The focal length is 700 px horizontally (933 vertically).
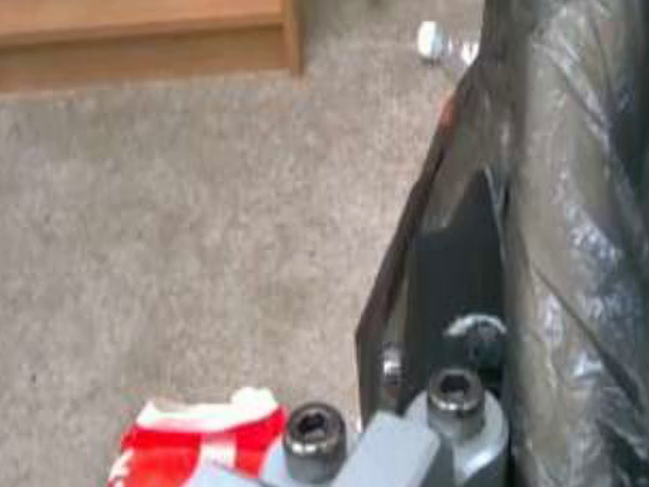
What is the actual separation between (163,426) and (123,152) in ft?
1.01

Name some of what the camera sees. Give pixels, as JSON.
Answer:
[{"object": "red-and-white carton", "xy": [179, 457]}]

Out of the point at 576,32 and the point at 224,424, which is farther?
the point at 224,424

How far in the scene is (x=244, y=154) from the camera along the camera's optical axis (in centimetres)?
74.5

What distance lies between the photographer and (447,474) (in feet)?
0.31

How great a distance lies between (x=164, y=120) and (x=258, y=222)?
0.544 feet

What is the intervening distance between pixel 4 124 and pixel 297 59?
0.32 m

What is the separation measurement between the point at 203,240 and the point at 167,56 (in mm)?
208

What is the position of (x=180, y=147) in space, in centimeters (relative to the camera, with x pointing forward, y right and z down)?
(76.0, -14.5, -7.4)

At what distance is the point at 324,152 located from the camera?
73.7cm

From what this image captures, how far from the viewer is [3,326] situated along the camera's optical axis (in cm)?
65.5

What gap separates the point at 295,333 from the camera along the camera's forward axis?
2.015 ft

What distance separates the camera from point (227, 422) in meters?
0.52

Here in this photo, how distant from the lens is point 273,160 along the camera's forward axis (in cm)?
73.6

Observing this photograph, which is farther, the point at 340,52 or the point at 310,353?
the point at 340,52

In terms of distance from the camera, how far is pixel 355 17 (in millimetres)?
863

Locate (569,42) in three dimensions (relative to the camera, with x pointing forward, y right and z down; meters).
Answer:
(0.109, 0.040, -0.024)

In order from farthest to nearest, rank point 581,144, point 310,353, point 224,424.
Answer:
point 310,353 > point 224,424 > point 581,144
